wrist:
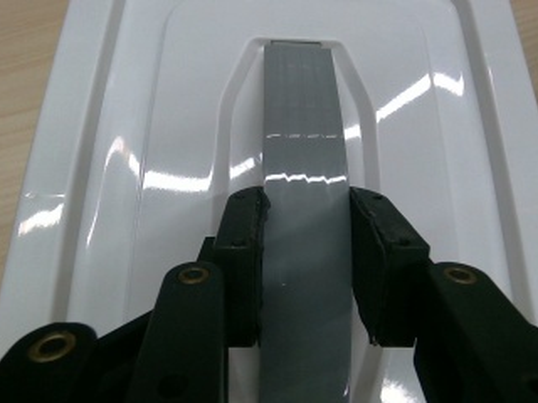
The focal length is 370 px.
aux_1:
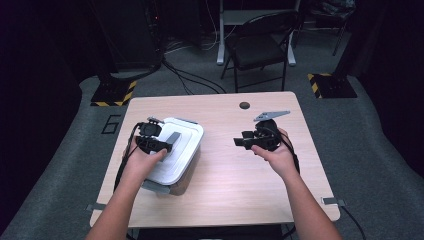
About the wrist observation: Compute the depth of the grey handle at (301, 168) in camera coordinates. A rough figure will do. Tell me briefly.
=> Roughly 10 cm.
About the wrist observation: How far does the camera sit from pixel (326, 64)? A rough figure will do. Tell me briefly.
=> Depth: 12 cm.
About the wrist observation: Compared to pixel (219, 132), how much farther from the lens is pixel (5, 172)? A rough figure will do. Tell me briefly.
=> by 14 cm
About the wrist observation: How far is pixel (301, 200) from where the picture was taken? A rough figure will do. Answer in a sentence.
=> Pixel (301, 200) sits about 10 cm away.
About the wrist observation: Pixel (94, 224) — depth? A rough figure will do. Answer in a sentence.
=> It's about 11 cm away.
